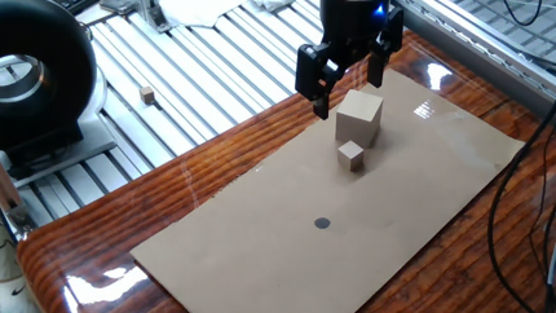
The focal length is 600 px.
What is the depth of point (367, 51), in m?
0.694
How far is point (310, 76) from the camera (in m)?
0.651
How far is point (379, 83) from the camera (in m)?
0.754
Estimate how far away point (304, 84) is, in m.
0.674
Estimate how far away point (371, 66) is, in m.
0.747
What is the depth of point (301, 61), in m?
0.651
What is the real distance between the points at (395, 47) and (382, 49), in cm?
3.1
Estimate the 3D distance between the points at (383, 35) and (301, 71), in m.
0.132
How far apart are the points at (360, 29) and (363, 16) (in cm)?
1.5
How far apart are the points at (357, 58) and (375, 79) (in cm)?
7.0
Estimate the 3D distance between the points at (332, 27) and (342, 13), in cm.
2.3
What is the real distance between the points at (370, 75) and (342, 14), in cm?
15.1
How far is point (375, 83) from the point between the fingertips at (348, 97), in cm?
4.2
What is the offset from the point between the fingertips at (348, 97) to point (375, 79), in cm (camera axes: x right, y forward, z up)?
3.4, 0.9, 2.5
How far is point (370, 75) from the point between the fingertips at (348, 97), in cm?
4.3
